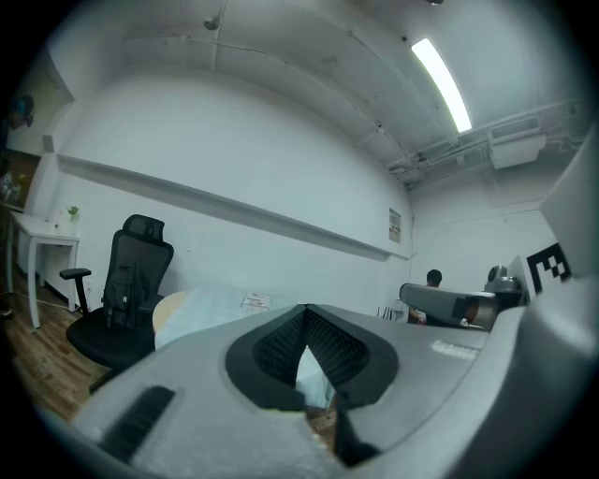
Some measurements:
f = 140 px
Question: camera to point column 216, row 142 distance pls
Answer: 1060 millimeters.

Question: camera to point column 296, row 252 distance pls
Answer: 1499 millimeters.

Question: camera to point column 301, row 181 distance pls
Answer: 1433 millimeters.

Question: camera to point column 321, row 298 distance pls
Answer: 1574 millimeters.

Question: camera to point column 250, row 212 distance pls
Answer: 1327 millimeters.

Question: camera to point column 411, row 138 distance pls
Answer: 1580 millimeters.

